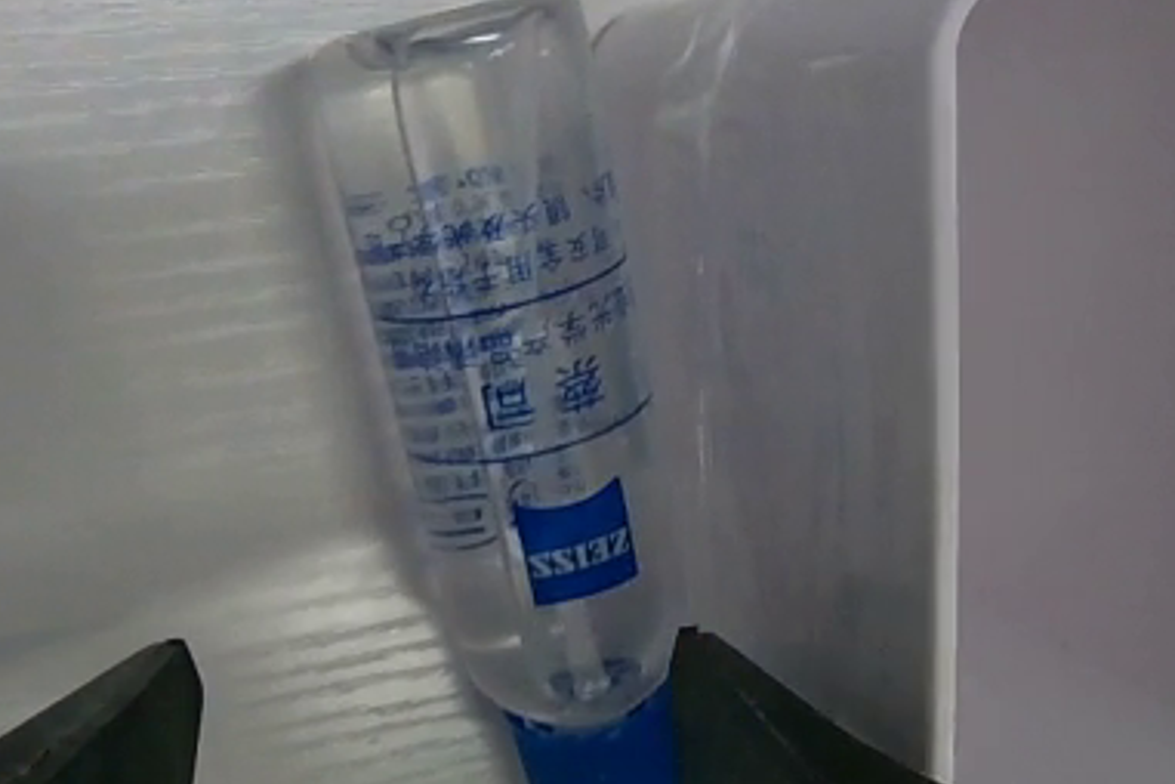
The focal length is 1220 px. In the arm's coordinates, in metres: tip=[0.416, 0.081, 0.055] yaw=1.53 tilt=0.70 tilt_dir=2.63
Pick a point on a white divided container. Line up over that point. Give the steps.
White divided container: pixel (1047, 270)
Where the gripper would land: (370, 598)
Gap right in the image: about 0.112 m
Gap up in the image: about 0.043 m
Image right, in the arm's axes = (cos(yaw), sin(yaw)) = (cos(1.53), sin(1.53)) = (0.041, 0.999)
Image up, in the arm's axes = (-sin(yaw), cos(yaw)) = (-0.999, 0.041)
Move = gap right * image right + gap up * image up = 0.112 * (0.041, 0.999) + 0.043 * (-0.999, 0.041) = (-0.038, 0.114) m
New position = tip + move = (0.416, 0.081) + (-0.038, 0.114) = (0.378, 0.195) m
Length of the move = sqrt((-0.038)^2 + 0.114^2) = 0.120 m
Lined up to begin with (within 0.02 m)? 0.120 >= 0.02, so no
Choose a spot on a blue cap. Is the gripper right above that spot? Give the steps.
Blue cap: pixel (602, 779)
Where the gripper would land: (370, 598)
Gap right in the image: about 0.025 m
Gap up in the image: about -0.021 m
Image right, in the arm's axes = (cos(yaw), sin(yaw)) = (cos(1.53), sin(1.53)) = (0.041, 0.999)
Image up, in the arm's axes = (-sin(yaw), cos(yaw)) = (-0.999, 0.041)
Move = gap right * image right + gap up * image up = 0.025 * (0.041, 0.999) + (-0.021) * (-0.999, 0.041) = (0.022, 0.024) m
New position = tip + move = (0.416, 0.081) + (0.022, 0.024) = (0.438, 0.105) m
Length of the move = sqrt(0.022^2 + 0.024^2) = 0.033 m
Lined up (within 0.02 m)? 0.033 >= 0.02, so no
